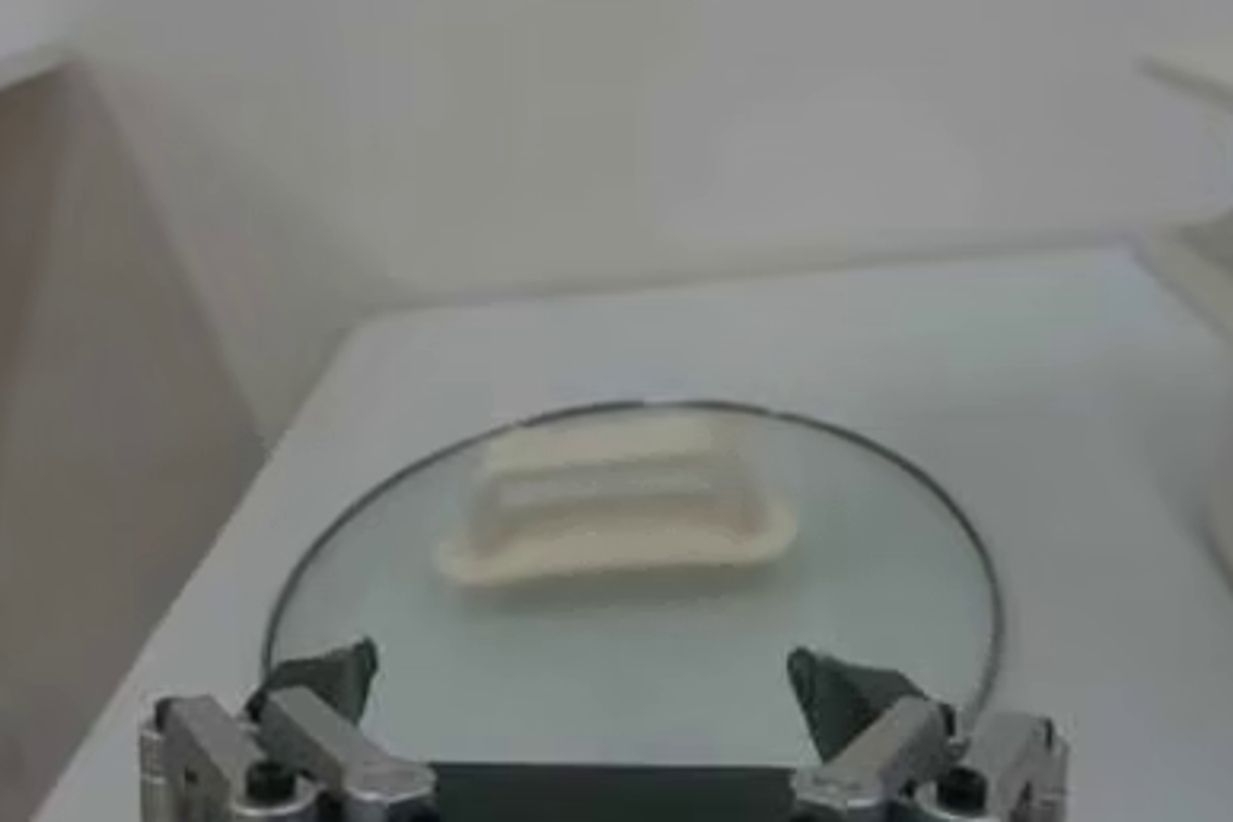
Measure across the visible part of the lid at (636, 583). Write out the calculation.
True size ≈ 27.3 cm
Edge pixels: (288, 583), (995, 583)
Size in the image = 995 − 288 = 707 px
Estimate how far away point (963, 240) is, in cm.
62.6
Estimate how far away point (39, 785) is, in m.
0.982
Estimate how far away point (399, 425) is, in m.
0.546
